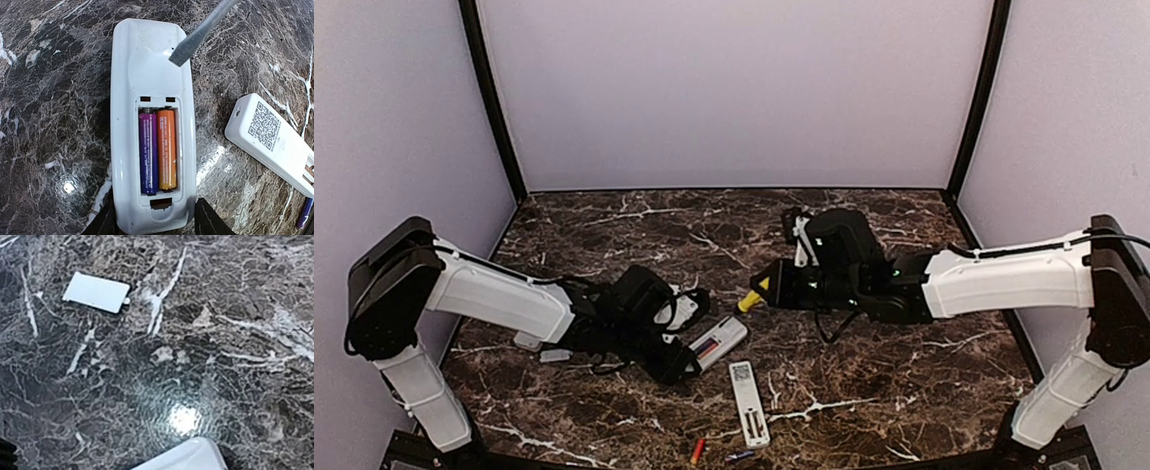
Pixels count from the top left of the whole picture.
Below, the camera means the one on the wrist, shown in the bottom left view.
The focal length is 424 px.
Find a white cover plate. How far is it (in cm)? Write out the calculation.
Position in the image: (96, 292)
Edges: (92, 307), (100, 277)
Apparent size = sqrt((100 - 92)**2 + (307 - 277)**2) = 31 px
True size ~ 2.5 cm
Distance = focal length * true size / apparent size = 424 * 2.5 / 31 = 34.2 cm
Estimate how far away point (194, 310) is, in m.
0.279
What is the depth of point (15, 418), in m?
0.335
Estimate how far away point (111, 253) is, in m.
0.343
